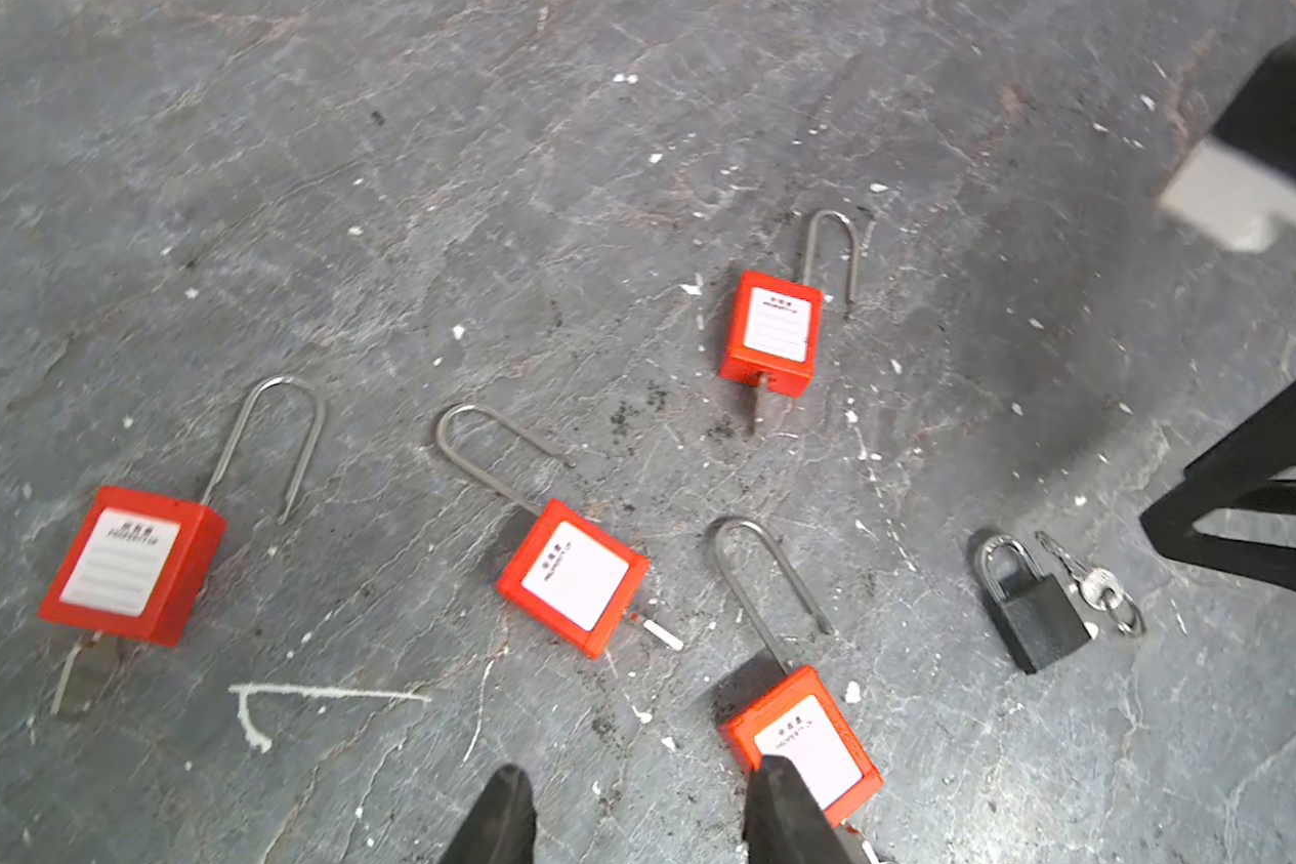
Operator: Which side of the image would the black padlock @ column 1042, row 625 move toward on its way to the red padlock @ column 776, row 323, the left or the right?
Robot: left
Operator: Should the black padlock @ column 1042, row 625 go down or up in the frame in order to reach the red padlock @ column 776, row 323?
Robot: up
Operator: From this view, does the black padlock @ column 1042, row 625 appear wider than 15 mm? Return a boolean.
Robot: True
